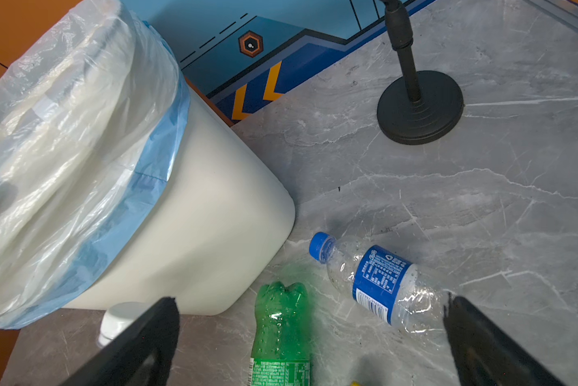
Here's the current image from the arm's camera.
1. Scanning the photo from top to bottom, which of the green bottle at <278, 376> or the blue label at <381, 271> would you reach last?
The green bottle.
2. Pushed sideways the long way to the frame's border, which border does the blue label at <381, 271> hit, right or left?
Left.
3. Suppose the camera were aimed squarely at the green bottle at <278, 376>. Which way, right or left, should it pan to center the blue label at <381, 271>?
Right.
4. If you scatter-plot the objects' pixel coordinates on matplotlib's default y-up axes without inverting them, which of the green bottle at <278, 376> or the blue label at <381, 271> is plotted higher?
The green bottle.
